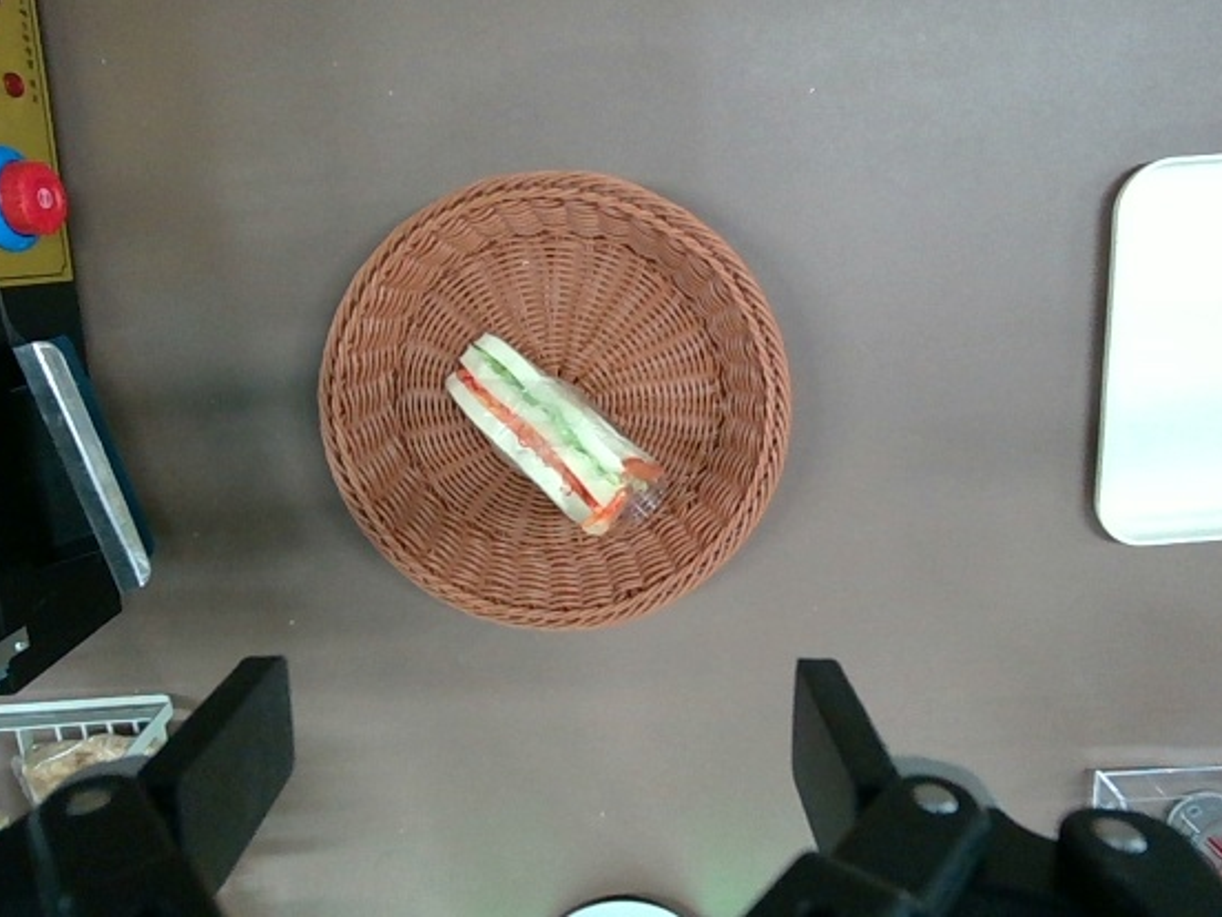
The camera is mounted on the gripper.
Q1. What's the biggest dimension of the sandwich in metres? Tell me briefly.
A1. Roughly 0.17 meters.

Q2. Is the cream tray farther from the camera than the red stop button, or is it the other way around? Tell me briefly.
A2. The cream tray, I'd say.

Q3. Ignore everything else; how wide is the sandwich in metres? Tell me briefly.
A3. Close to 0.05 meters.

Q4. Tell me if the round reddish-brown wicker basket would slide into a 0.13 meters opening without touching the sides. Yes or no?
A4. No.

